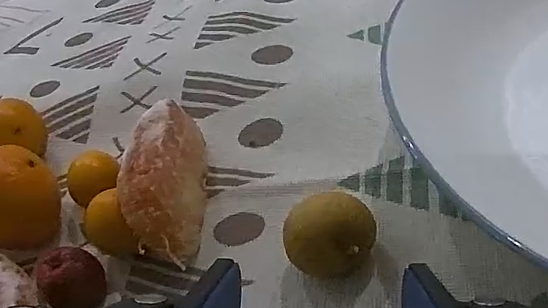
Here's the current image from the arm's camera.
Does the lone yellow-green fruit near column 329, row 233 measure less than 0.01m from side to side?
No

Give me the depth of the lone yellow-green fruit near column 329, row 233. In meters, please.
0.171m

